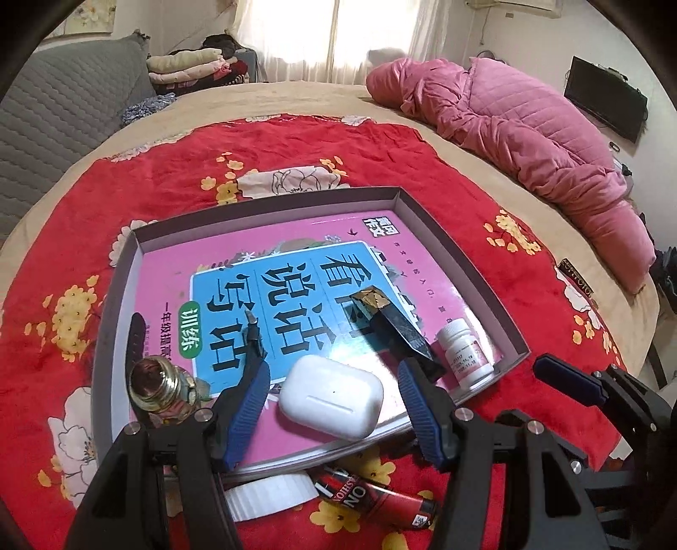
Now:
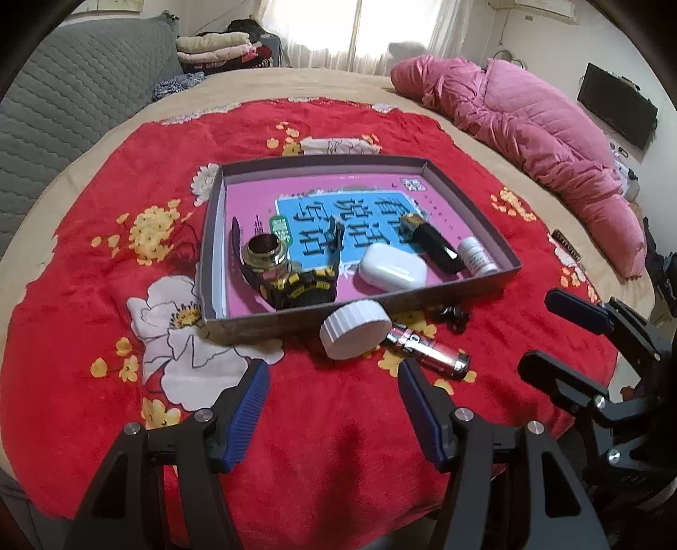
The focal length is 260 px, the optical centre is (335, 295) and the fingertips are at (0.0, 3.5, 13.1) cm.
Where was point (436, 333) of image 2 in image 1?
[395, 472]
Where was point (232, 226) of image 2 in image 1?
[132, 327]
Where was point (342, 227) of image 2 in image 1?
[257, 332]
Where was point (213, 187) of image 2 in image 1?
[116, 268]
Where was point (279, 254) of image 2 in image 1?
[166, 394]
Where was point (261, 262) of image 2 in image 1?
[144, 403]
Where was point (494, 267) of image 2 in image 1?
[489, 367]
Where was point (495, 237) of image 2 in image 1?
[491, 303]
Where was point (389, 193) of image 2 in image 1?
[345, 246]
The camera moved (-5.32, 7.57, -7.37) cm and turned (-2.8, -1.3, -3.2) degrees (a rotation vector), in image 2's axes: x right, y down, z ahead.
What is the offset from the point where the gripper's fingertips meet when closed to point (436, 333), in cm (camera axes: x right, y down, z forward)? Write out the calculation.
Same point in image 1: (395, 472)
Lens distortion: too large to triangulate
Depth ≈ 21.4 cm
Right of the camera ≈ 8.8 cm
Down from the camera ≈ 3.3 cm
From the fingertips = (right, down, depth) - fingertips = (8.8, 3.3, 21.4) - (0.0, 3.5, 13.1) = (8.8, -0.2, 8.3) cm
If I closed now, would that point be between the fingertips? no
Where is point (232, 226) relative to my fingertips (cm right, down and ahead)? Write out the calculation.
Same point in image 1: (132, 327)
Lens distortion: too large to triangulate
Depth ≈ 23.5 cm
Right of the camera ≈ -10.1 cm
Down from the camera ≈ -6.8 cm
From the fingertips = (right, down, depth) - fingertips = (-10.1, -6.8, 23.5) - (0.0, 3.5, 13.1) = (-10.1, -10.3, 10.4) cm
If I closed now, would that point be between the fingertips? no
